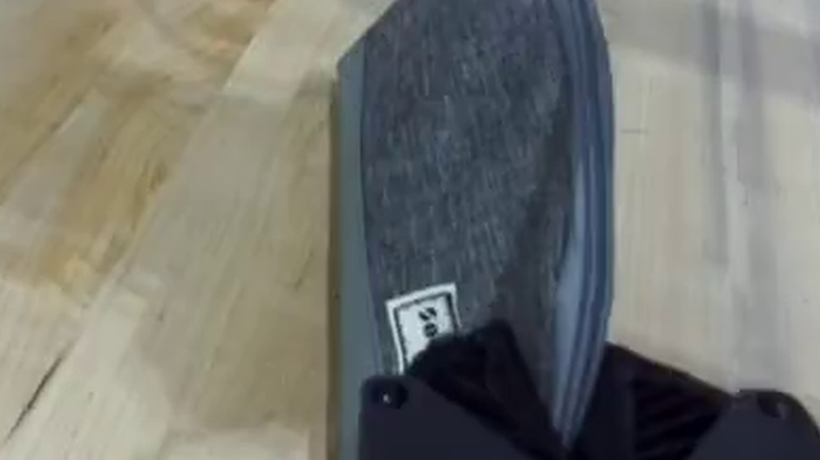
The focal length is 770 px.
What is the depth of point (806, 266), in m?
0.337
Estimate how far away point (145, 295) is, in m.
0.260
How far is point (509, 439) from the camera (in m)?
0.149
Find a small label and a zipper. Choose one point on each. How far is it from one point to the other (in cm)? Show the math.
Small label: at (418, 327), depth ~ 19.9 cm
Zipper: at (585, 134), depth ~ 18.5 cm
Offset in the image plane ~ 6.1 cm
Depth offset = 19.9 - 18.5 = 1.4 cm
Straight-line distance = sqrt(offset in the image plane**2 + depth offset**2) = sqrt(6.1**2 + 1.4**2) = 6.3 cm
